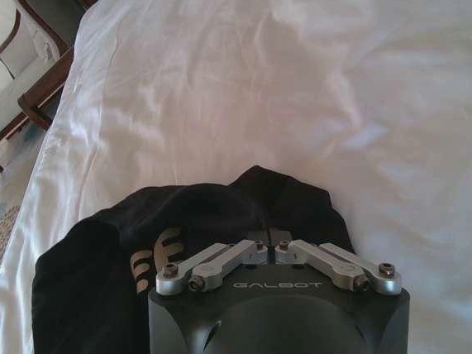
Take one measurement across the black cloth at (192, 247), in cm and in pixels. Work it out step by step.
Actual size ≈ 29.3 cm
Edge pixels: (33, 329), (312, 186)
Apparent size = √((312 − 33)² + (329 − 186)²) = 314 px
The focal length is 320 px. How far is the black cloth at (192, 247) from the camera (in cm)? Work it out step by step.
Distance from the camera = focal length × actual size / apparent size = 320 × 29.3 / 314 = 29.9 cm
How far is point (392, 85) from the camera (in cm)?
30.0
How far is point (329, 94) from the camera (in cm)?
33.8
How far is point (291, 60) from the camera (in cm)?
39.7
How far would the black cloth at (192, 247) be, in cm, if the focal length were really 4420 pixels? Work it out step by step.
Distance from the camera = focal length × actual size / apparent size = 4420 × 29.3 / 314 = 412.4 cm
